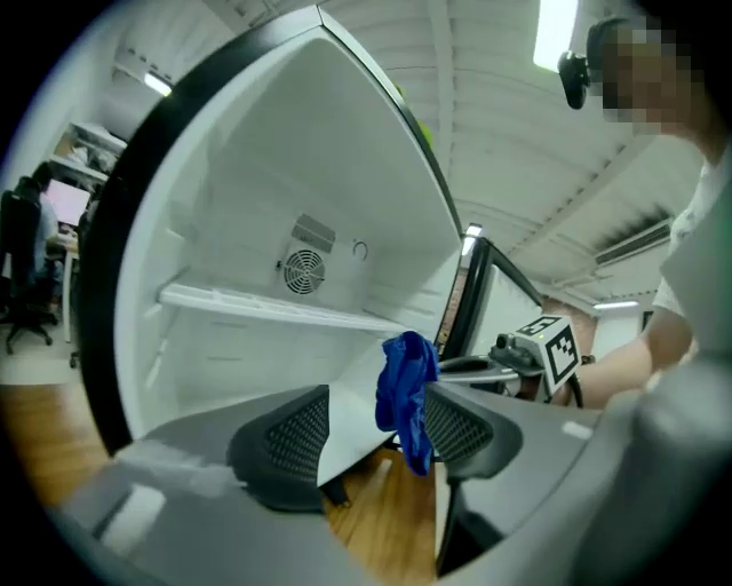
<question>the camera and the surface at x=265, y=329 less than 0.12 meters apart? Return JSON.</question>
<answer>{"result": false}</answer>
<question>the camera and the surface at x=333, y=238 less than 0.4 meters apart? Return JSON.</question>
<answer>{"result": true}</answer>
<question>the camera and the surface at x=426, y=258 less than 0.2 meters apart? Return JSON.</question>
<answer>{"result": false}</answer>
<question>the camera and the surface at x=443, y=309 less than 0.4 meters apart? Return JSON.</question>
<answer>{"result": true}</answer>
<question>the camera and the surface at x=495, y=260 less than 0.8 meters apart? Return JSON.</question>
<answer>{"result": true}</answer>
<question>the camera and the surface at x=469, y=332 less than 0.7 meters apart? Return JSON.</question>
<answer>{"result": true}</answer>
